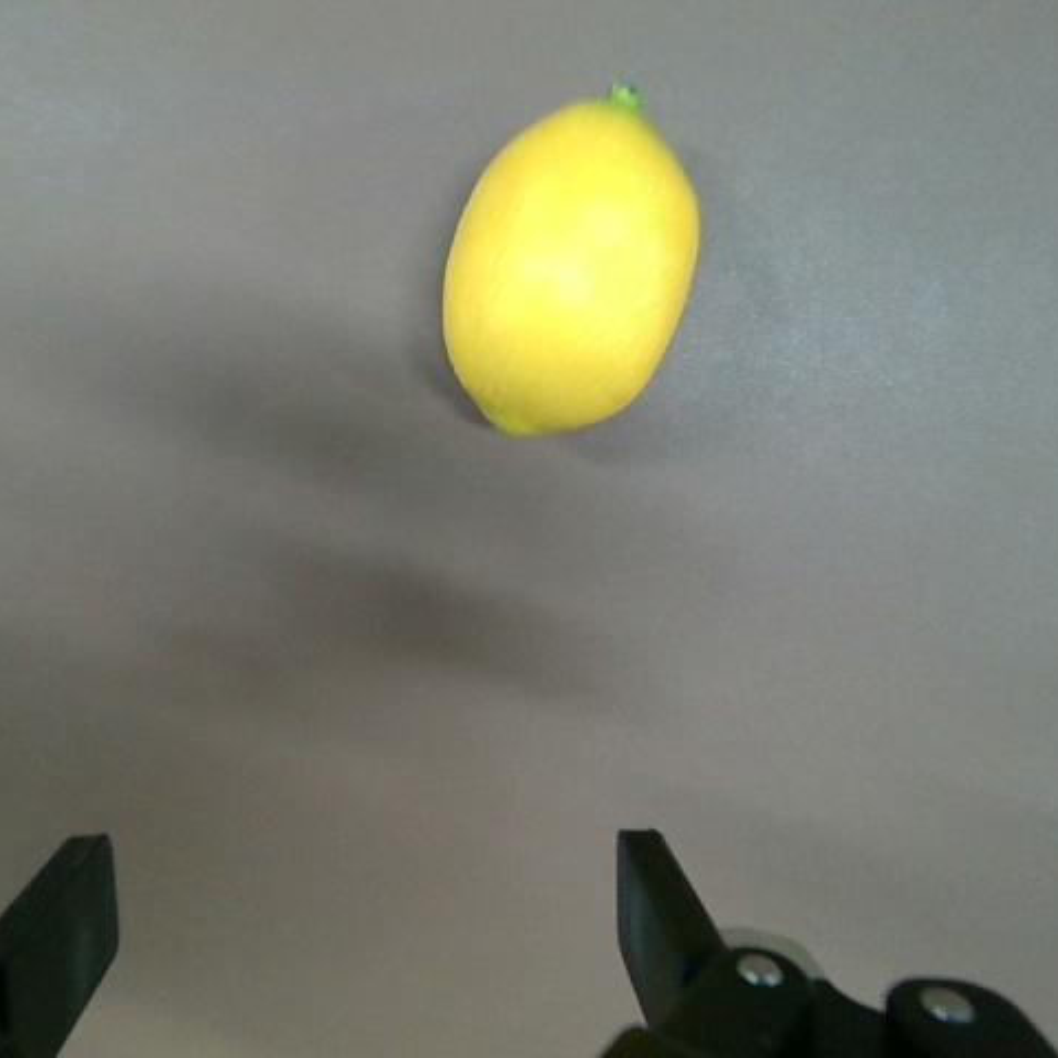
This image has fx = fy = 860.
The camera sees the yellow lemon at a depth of 7.3in.
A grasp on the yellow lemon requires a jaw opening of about 2.7in.
